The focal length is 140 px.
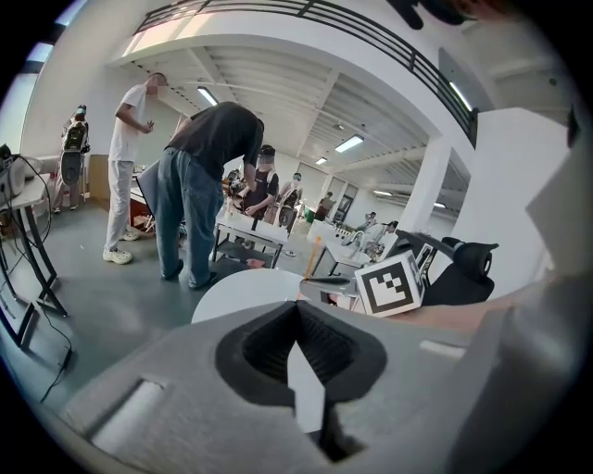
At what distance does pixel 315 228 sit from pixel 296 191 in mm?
1565

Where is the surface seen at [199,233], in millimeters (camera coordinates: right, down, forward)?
(-624, -9, 807)

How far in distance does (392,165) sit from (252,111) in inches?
153.07

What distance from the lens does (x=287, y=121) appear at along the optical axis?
116.57 inches

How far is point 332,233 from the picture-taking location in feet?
13.435

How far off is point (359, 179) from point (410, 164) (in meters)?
1.986

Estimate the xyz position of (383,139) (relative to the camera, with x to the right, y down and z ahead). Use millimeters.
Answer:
(1712, -1883, 2158)

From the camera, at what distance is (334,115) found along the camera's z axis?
208.8 cm

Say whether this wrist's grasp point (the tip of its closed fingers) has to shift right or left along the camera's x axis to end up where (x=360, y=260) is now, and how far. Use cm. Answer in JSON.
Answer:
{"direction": "right", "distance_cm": 77.1}

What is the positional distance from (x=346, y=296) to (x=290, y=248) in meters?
2.981

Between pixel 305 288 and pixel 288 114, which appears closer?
pixel 305 288

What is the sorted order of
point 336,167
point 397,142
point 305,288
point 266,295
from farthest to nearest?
point 336,167 → point 397,142 → point 266,295 → point 305,288

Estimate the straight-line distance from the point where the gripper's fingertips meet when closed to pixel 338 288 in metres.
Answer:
0.102

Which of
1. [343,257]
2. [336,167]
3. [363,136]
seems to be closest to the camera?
[343,257]

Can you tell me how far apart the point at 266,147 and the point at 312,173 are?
3585 mm

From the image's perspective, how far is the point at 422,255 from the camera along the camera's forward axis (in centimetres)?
77.5

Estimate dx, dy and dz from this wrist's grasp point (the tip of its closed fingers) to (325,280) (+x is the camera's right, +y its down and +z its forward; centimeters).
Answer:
(4.8, 3.3, 14.2)

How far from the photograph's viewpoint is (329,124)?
2.506 meters

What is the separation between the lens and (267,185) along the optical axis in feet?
5.470

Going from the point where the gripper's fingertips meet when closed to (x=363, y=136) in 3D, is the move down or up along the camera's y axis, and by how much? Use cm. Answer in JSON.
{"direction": "up", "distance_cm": 212.6}

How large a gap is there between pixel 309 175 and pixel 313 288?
503.0 centimetres

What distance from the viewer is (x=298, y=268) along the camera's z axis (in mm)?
2435

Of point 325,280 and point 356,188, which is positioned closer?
point 325,280

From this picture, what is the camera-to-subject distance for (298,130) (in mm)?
3283

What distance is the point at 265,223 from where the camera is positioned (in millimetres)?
1619

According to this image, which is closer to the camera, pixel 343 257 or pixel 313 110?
pixel 343 257

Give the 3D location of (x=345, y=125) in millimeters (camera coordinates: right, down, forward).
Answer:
(992, -2210, 2298)
